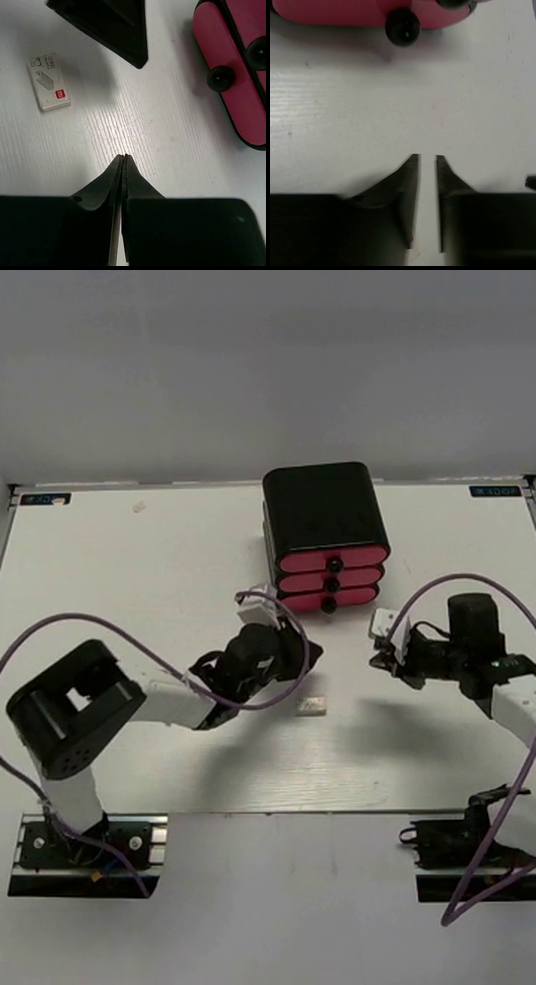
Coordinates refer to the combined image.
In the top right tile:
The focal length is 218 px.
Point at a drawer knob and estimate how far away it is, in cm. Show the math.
Location: (402, 30)
Endpoints: (386, 35), (417, 19)
Apparent span = √((417 - 386)² + (35 - 19)²) = 35 px
Actual span ≈ 3.0 cm
Distance from the camera = focal length × actual span / apparent span = 218 × 3.0 / 35 = 18.7 cm
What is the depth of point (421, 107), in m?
0.24
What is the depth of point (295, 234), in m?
0.03
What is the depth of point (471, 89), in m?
0.30
